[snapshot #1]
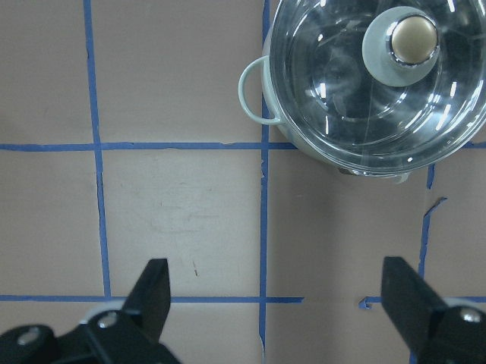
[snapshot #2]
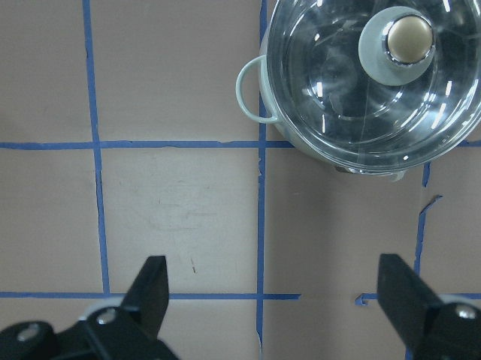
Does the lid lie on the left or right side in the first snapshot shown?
right
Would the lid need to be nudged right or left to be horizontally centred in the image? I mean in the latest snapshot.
left
